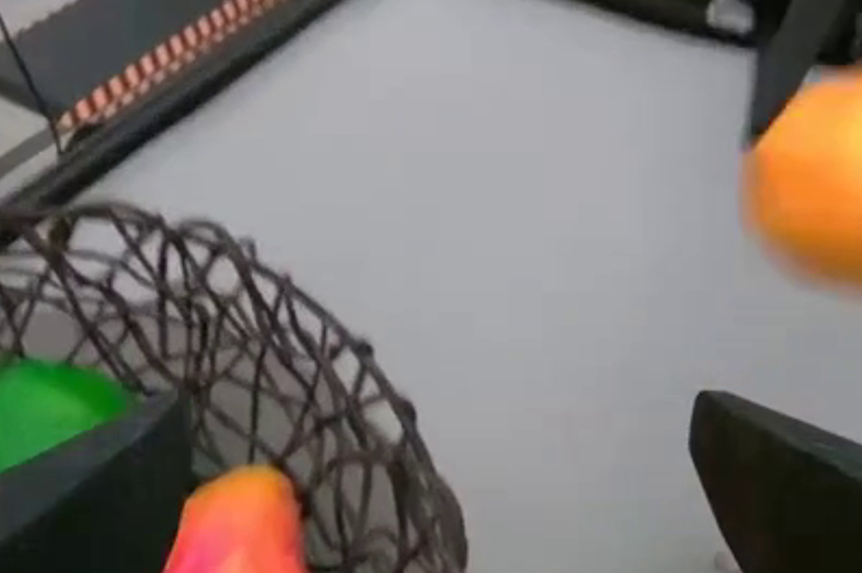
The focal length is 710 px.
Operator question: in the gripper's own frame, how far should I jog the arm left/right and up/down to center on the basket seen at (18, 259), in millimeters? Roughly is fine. 157 millimetres to the left, 25 millimetres down
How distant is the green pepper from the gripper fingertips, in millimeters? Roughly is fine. 204 millimetres
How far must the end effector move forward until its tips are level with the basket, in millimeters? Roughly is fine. 181 millimetres
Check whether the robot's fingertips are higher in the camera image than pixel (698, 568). yes
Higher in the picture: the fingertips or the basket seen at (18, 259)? the basket seen at (18, 259)
